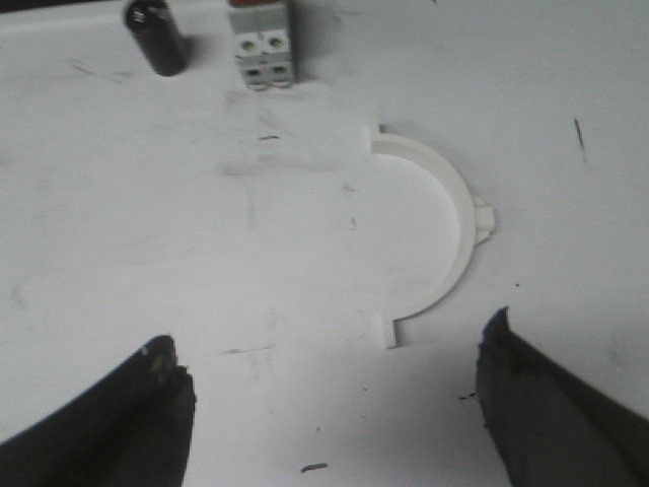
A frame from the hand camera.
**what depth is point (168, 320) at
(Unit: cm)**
32.1 cm

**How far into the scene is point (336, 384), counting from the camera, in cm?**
30.4 cm

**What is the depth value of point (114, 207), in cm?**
34.4 cm

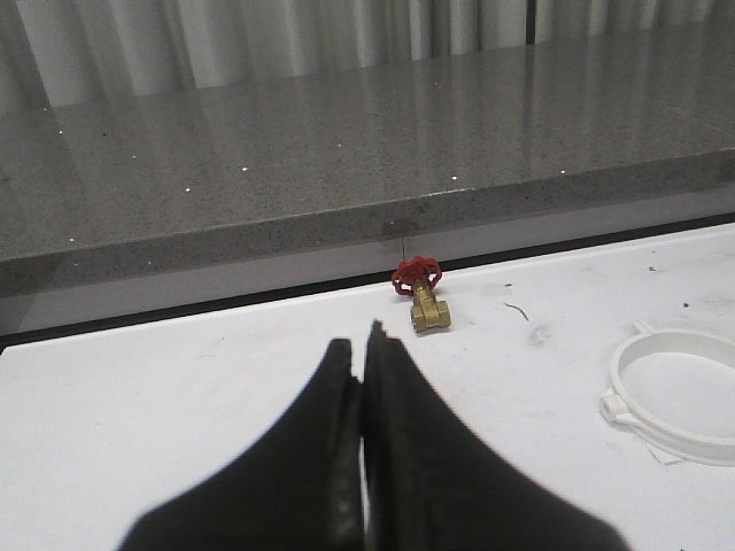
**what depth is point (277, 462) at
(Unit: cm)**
7.4 cm

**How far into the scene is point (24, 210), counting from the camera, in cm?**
64.8 cm

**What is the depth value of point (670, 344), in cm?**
48.0 cm

